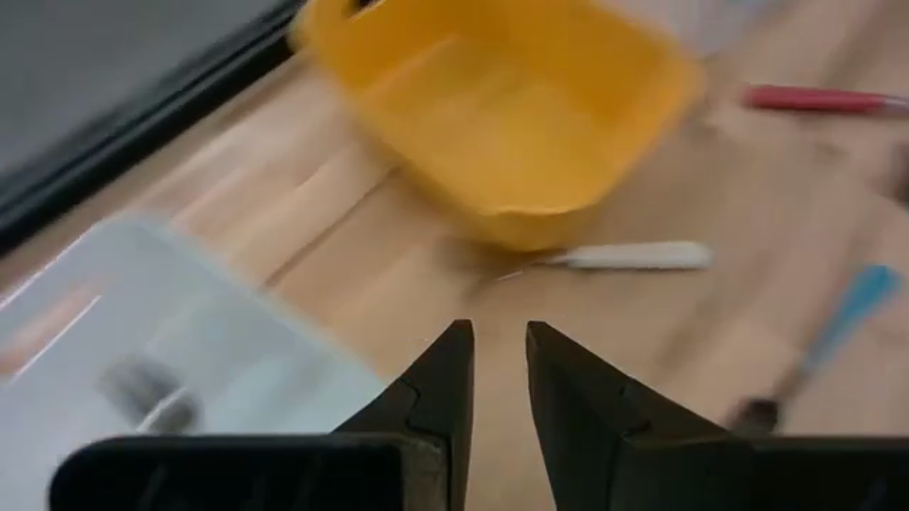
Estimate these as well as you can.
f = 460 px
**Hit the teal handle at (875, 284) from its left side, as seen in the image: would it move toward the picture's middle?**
No.

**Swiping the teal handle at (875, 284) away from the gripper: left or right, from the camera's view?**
Right.

